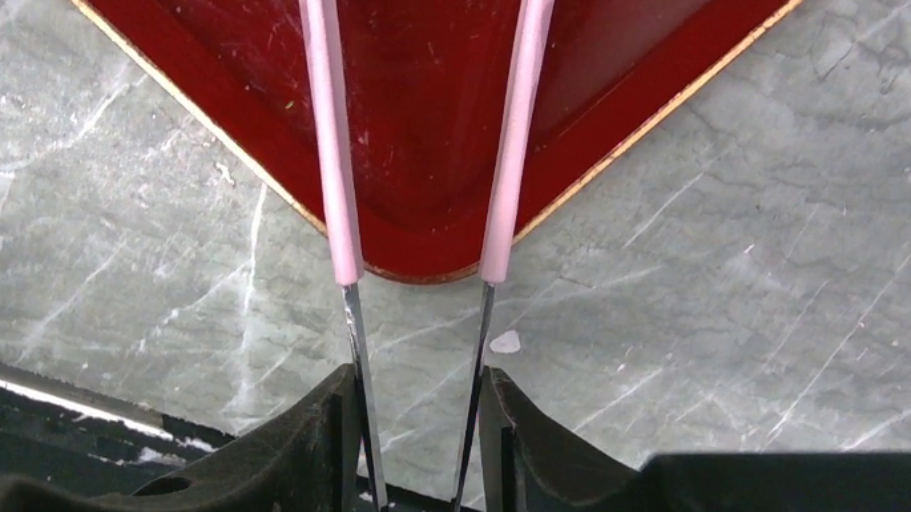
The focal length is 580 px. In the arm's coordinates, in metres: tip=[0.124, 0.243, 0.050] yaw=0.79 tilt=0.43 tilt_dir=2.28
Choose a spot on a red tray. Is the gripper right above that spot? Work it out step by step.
Red tray: at (639, 41)
Spot straight below the gripper: (421, 306)
Gap right in the image ≈ 0.060 m
Gap up in the image ≈ 0.078 m
Image right, in the arm's axes = (cos(yaw), sin(yaw)) = (cos(0.79), sin(0.79)) = (0.704, 0.710)
Image up, in the arm's axes = (-sin(yaw), cos(yaw)) = (-0.710, 0.704)
Move = gap right · image right + gap up · image up = 0.060 · (0.704, 0.710) + 0.078 · (-0.710, 0.704) = (-0.013, 0.098) m
Target = tip + move = (0.124, 0.243) + (-0.013, 0.098) = (0.111, 0.341) m
Distance to move = √((-0.013)² + 0.098²) = 0.099 m
Lined up (within 0.02 m)? 0.099 ≥ 0.02, so no
